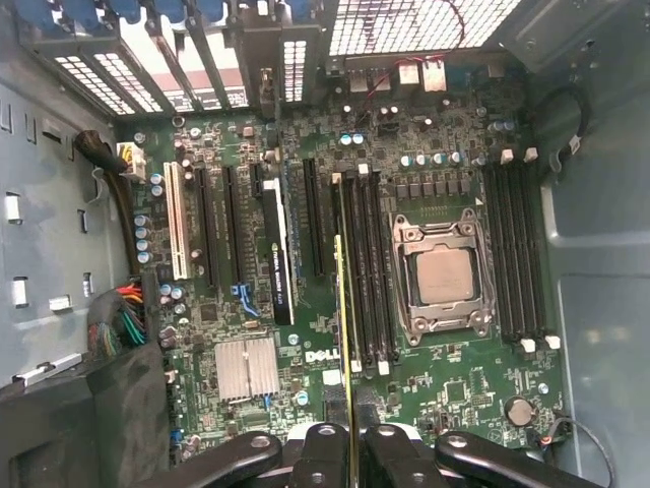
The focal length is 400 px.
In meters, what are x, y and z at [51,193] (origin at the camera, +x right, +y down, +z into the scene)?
(-0.145, -0.030, 0.212)

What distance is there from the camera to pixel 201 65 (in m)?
0.238

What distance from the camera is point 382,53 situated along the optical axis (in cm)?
28.5

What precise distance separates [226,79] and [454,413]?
11.67 inches

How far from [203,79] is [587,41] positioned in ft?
0.776

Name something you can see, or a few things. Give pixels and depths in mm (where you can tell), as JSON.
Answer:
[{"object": "ram", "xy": [341, 305]}, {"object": "socket", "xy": [443, 276], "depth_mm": 312}]

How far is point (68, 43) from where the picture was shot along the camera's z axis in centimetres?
19.8

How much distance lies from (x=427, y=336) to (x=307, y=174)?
6.17 inches

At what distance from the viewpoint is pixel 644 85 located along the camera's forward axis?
0.229 m

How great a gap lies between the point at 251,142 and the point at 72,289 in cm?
16.1

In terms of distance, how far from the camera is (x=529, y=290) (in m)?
0.322

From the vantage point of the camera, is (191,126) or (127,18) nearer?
(127,18)

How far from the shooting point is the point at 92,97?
10.07 inches

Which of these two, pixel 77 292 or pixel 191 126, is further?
pixel 191 126

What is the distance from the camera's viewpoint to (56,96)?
224mm

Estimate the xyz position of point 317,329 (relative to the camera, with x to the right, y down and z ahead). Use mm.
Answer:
(-5, 61, 311)

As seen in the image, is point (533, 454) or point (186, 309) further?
point (533, 454)

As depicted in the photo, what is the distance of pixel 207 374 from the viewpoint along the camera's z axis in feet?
0.994
